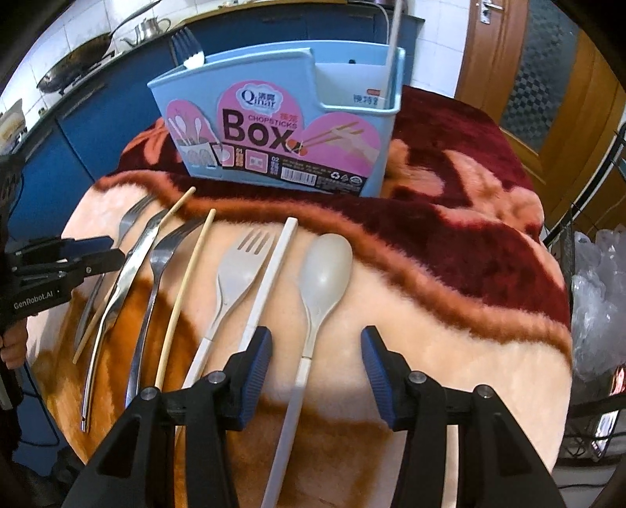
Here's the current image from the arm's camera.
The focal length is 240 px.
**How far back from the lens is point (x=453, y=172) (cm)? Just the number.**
18.2

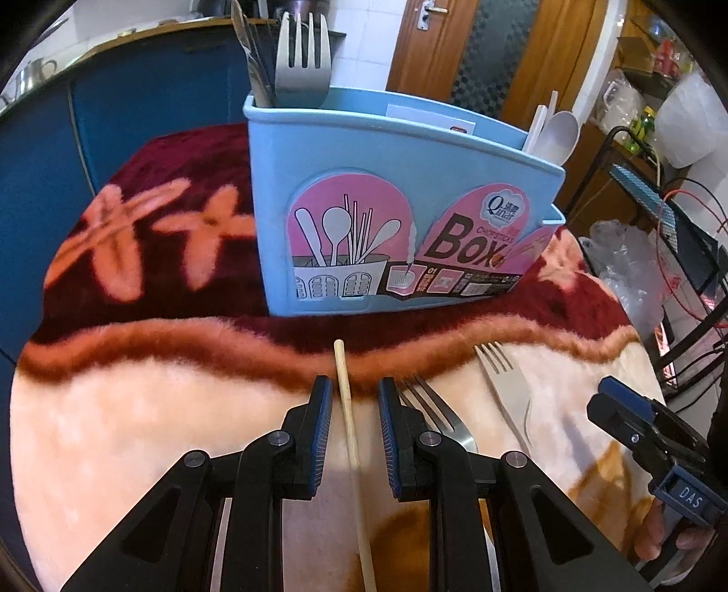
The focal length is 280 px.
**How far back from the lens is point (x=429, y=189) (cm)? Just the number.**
9.8

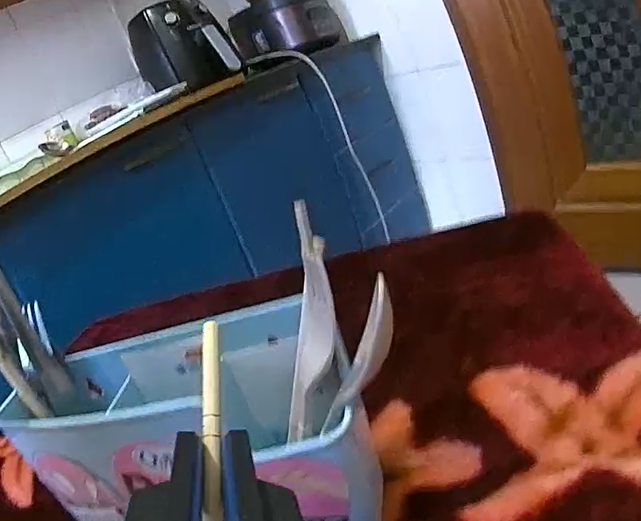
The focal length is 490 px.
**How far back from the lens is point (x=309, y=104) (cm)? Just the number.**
121.0

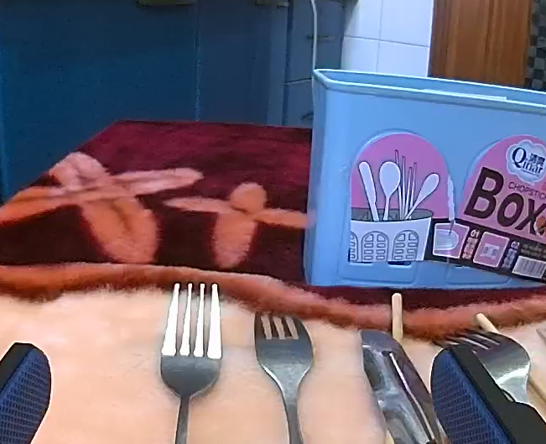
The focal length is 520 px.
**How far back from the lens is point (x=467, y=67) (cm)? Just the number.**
137.1

